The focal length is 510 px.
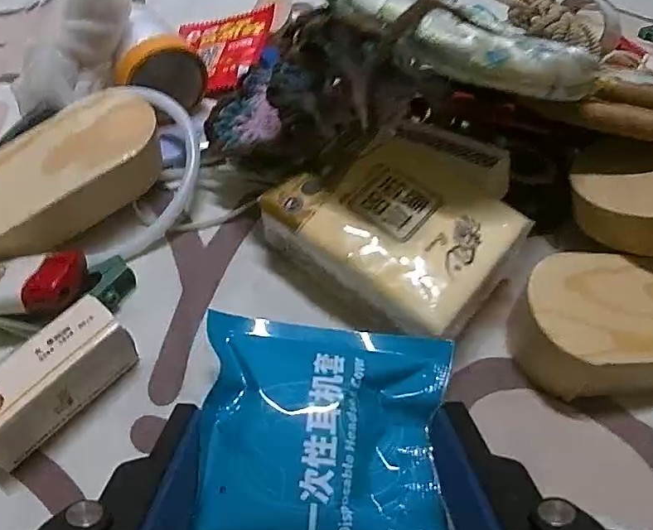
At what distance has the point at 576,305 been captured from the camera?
14.5cm

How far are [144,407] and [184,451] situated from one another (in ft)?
0.17

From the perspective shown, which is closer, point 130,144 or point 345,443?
point 345,443

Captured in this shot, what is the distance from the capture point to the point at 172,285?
0.551 feet

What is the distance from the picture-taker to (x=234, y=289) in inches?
6.63

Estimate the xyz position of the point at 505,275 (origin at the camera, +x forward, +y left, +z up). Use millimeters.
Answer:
(177, -65, -3)

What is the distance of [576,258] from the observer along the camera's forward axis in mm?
157

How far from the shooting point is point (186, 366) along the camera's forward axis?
14.9 centimetres

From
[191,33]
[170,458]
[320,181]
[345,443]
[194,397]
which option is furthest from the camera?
[191,33]

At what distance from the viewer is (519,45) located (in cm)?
13.6

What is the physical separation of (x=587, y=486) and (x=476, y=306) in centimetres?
6.6

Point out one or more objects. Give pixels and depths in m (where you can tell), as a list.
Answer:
- oval wooden box (627,320): 0.142 m
- yellow tissue pack (391,237): 0.151 m
- bed (609,514)
- blue packet (323,447): 0.107 m
- small cream box (56,379): 0.123 m

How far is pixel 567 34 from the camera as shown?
272mm

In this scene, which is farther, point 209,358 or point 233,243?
point 233,243

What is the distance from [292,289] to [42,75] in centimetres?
15.6

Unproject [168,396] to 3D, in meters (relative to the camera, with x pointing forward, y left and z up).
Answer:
(0.142, 0.046, -0.038)

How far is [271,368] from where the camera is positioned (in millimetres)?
117

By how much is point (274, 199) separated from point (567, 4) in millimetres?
277
